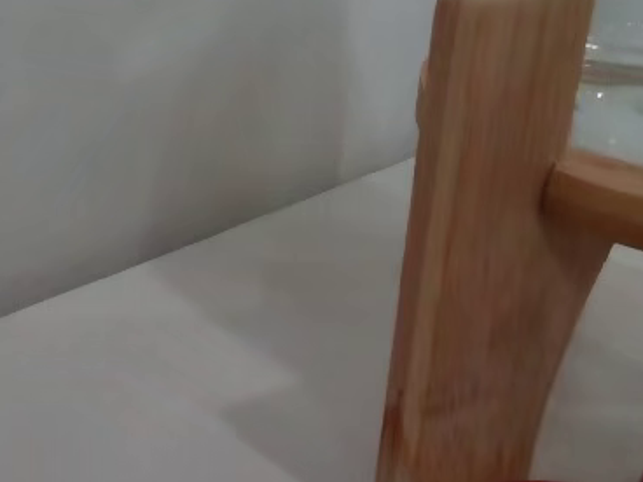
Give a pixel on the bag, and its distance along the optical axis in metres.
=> Not in view
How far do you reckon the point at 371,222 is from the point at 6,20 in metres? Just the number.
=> 0.177
